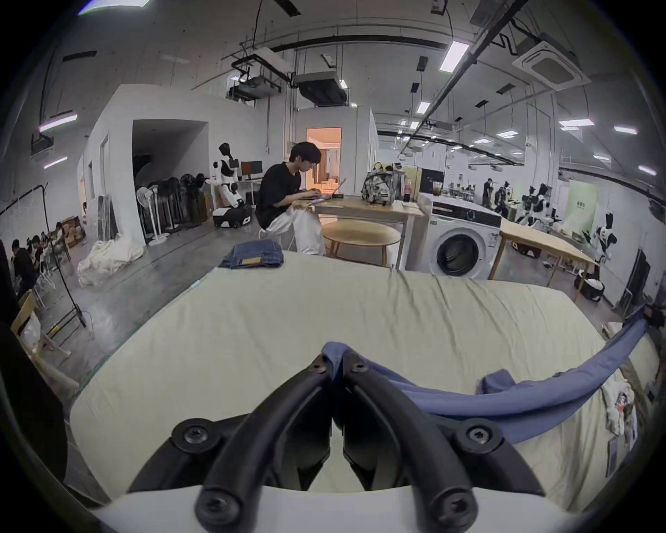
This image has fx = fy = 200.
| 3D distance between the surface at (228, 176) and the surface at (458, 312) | 373.6 centimeters |
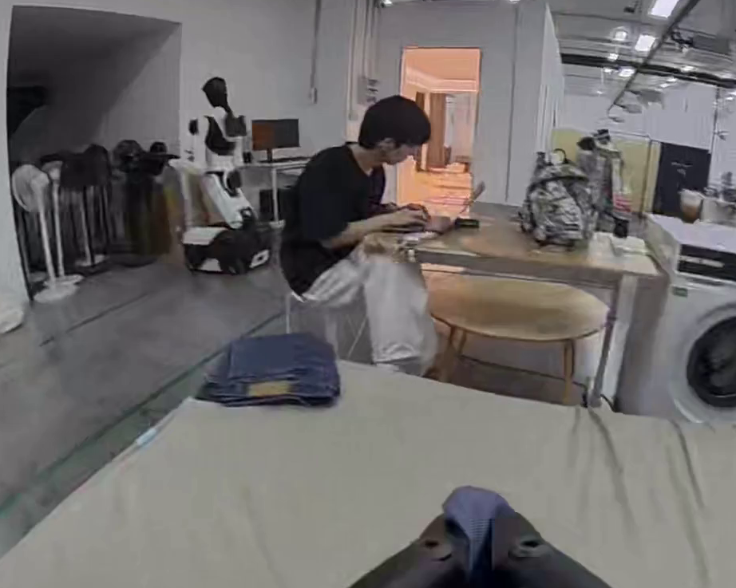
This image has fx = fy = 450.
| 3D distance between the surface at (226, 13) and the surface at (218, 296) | 347.4 centimeters |
